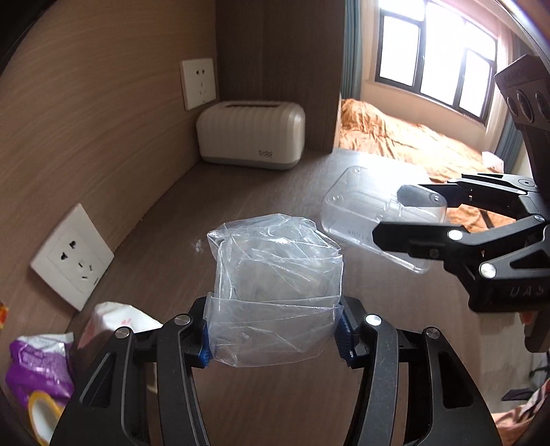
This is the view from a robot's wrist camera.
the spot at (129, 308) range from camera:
5.5 in.
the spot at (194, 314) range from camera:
3.2 in.
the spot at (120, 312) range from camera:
5.1 in.
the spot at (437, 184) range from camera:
4.8 in.
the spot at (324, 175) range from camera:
12.5 in.
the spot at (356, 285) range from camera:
7.3 in.
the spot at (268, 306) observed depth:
3.1 in.
